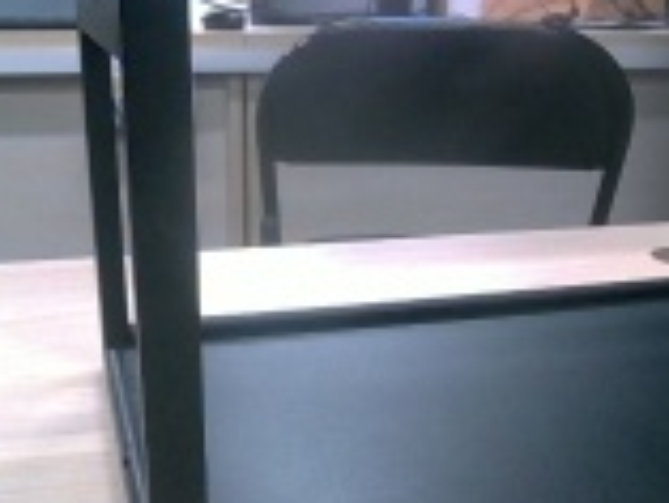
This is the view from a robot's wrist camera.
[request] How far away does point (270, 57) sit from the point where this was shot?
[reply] Looks like 159 cm.
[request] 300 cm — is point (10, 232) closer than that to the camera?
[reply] Yes.
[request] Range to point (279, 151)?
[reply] Close to 116 cm.
